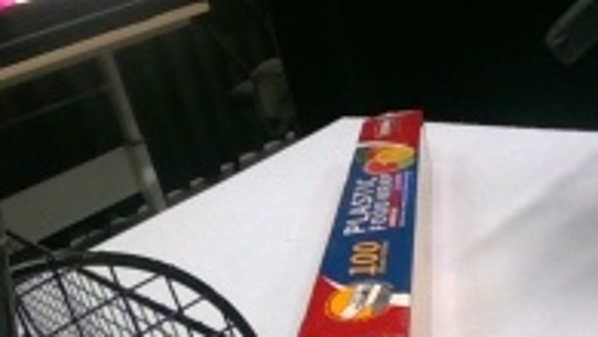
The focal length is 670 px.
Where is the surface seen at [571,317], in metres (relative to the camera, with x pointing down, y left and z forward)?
(0.079, -0.144, 0.354)

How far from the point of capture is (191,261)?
53.6cm

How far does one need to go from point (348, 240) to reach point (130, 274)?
235 mm

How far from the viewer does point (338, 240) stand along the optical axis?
38.7 cm

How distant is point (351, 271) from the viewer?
34.9cm

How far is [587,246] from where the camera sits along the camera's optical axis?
16.34 inches

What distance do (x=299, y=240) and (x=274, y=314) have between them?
103 mm

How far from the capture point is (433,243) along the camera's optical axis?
469mm

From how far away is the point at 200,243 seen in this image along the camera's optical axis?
0.569 meters

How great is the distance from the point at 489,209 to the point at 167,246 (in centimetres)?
27.0

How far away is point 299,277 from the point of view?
46.7cm

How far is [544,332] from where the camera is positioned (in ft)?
1.139

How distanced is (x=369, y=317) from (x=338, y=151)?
0.410 meters

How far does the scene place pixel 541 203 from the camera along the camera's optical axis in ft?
1.590

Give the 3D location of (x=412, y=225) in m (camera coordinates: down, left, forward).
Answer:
(0.033, -0.065, 0.385)

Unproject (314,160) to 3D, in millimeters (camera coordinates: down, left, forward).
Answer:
(-7, -15, 696)

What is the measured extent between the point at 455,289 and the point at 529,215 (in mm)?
102
